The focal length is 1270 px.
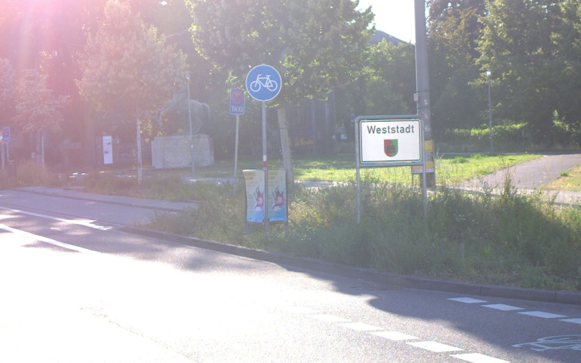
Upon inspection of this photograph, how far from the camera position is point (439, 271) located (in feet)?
50.6

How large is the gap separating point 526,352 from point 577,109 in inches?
2737

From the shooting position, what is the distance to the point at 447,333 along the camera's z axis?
36.8 ft

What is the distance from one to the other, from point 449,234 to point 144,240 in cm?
746

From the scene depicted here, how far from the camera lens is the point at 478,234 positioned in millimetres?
18392

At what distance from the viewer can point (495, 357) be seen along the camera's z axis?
9.88 metres

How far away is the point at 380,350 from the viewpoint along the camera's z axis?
10198 mm

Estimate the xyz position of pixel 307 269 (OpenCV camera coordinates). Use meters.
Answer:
(0.24, 1.22, 17.62)

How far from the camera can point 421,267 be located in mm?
15340

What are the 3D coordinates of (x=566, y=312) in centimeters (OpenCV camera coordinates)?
(273, 129, 1263)

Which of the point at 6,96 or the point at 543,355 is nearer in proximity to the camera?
the point at 543,355

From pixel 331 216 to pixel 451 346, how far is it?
1181 centimetres

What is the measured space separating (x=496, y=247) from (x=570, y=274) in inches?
127

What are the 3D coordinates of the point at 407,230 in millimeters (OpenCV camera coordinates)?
(1612, 668, 17553)

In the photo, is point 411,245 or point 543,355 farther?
point 411,245

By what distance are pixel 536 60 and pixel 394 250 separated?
65.6 meters

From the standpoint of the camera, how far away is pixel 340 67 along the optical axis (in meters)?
28.0

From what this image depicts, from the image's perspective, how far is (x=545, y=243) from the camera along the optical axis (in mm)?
16051

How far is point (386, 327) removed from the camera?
38.3ft

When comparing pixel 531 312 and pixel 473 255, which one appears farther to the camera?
pixel 473 255

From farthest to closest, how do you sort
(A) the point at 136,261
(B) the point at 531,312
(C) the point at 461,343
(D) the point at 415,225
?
(A) the point at 136,261 → (D) the point at 415,225 → (B) the point at 531,312 → (C) the point at 461,343

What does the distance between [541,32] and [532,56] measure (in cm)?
172

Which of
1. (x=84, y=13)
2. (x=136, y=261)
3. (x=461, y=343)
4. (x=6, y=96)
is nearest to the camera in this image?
(x=461, y=343)
